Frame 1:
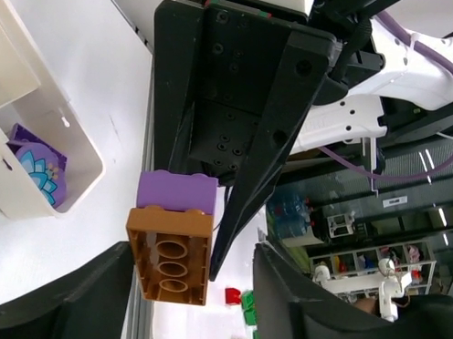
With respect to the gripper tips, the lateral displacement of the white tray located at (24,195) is fourteen centimetres left.
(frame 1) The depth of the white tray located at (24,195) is thirty centimetres.
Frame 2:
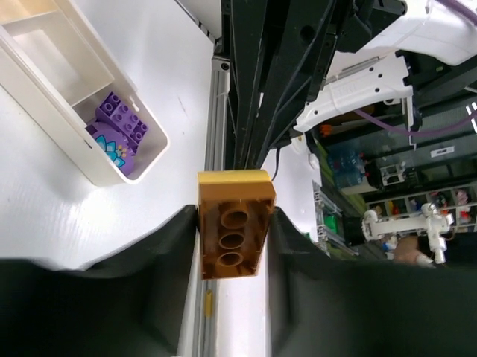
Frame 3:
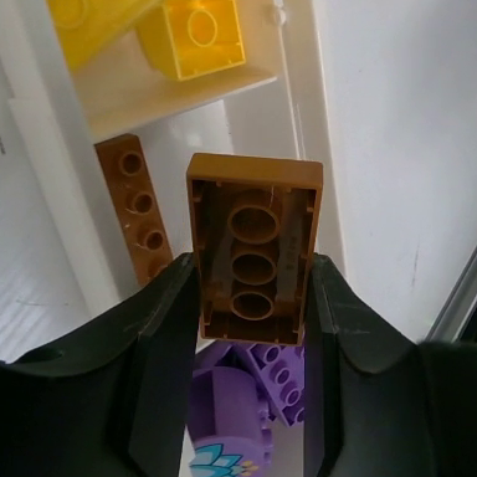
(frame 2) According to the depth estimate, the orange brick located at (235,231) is fourteen centimetres from the camera.
